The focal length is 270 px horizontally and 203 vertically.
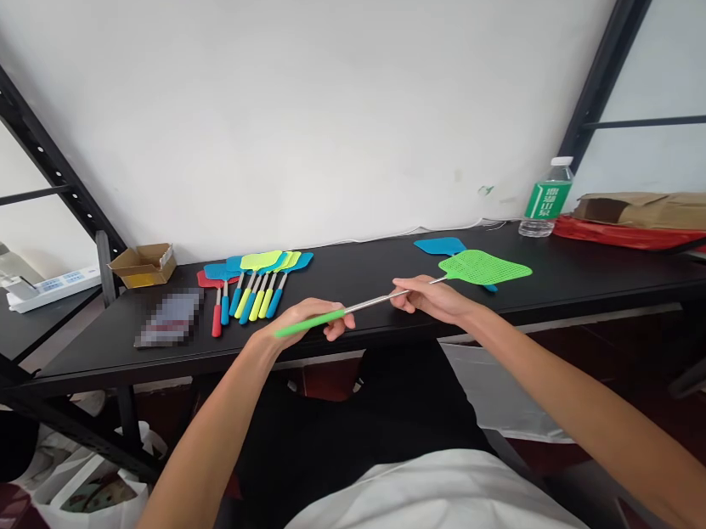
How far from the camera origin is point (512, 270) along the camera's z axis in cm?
43.8

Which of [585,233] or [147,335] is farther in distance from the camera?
[585,233]

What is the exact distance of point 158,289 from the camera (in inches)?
21.16

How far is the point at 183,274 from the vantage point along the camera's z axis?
2.021 feet

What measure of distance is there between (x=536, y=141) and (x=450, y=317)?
65.7 centimetres

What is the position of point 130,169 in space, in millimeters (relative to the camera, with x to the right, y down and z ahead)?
(-492, -278, 524)

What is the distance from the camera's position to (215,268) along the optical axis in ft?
2.02

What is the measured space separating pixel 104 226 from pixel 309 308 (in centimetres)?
61.2

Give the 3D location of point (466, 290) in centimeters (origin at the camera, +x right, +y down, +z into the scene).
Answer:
(19.7, 5.9, 52.1)

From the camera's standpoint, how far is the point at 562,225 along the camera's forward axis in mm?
711

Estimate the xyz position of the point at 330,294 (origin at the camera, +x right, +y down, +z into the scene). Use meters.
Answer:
(-0.048, 0.080, 0.546)

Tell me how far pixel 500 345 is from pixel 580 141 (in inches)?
27.34

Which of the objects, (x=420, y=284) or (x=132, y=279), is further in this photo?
(x=132, y=279)

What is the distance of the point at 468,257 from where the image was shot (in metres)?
0.46

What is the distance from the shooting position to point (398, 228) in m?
0.76

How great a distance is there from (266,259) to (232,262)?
0.305 feet

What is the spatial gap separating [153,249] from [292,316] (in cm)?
55.4

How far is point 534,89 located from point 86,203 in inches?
41.15

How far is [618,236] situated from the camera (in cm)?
63.1

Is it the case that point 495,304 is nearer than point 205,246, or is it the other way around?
point 495,304

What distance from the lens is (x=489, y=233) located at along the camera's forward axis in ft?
2.52
